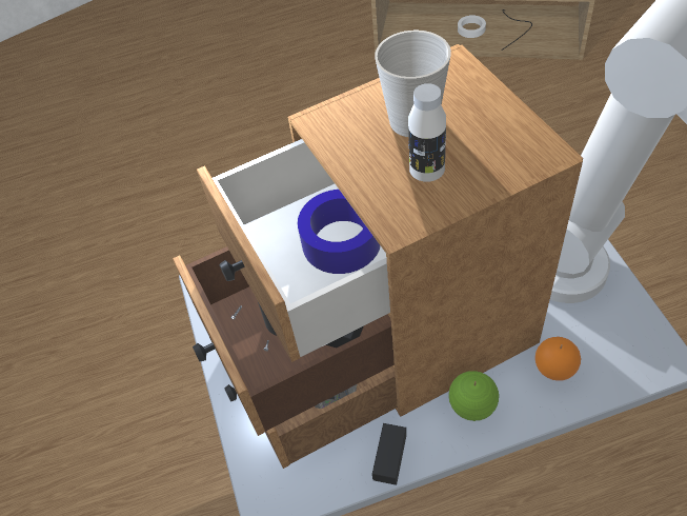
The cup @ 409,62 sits 94.0cm from the camera.
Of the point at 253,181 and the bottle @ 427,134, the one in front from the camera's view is the bottle @ 427,134.
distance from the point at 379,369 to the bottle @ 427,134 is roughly 37.2cm
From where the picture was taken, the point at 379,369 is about 105.6cm away.
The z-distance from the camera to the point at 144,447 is 188.0cm.
